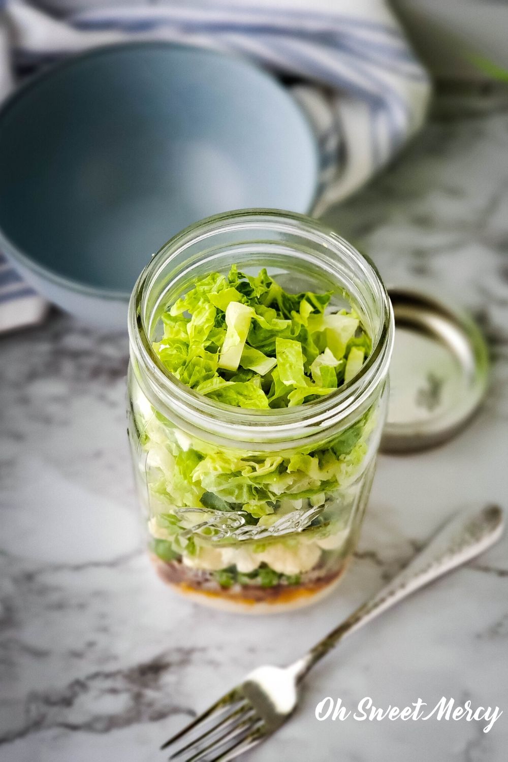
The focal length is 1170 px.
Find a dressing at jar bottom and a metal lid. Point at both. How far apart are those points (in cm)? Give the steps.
Dressing at jar bottom: pixel (250, 594), depth ≈ 43.2 cm
Metal lid: pixel (431, 373), depth ≈ 50.3 cm
Gap in the image plane ≈ 11.3 cm
Depth gap = 50.3 − 43.2 = 7.1 cm
Distance = √(gap in the image plane² + depth gap²) = √(11.3² + 7.1²) = 13.3 cm
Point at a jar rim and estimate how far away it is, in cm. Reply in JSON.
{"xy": [256, 417], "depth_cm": 34.3}
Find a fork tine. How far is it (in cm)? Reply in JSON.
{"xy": [202, 717], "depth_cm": 41.7}
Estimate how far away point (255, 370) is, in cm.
36.8
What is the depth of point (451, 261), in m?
0.554
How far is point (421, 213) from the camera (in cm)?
56.8
